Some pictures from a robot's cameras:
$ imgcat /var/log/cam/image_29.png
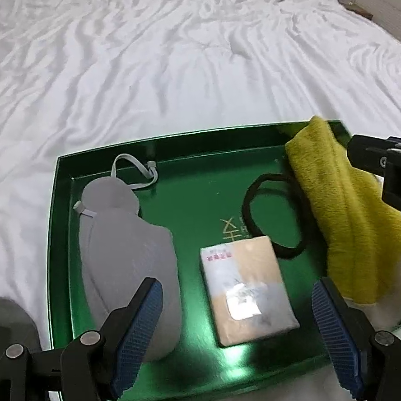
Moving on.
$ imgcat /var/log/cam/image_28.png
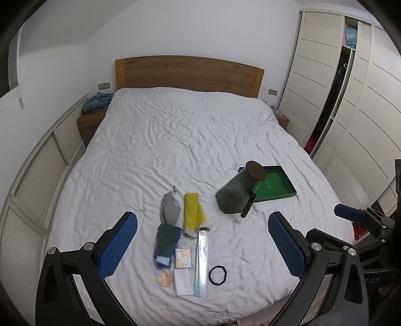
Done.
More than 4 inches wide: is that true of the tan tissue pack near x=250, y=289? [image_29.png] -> no
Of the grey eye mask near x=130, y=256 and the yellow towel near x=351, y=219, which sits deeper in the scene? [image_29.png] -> yellow towel
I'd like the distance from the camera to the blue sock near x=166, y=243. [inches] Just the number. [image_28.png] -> 20
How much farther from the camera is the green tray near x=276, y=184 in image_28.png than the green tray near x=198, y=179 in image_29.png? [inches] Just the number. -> 22
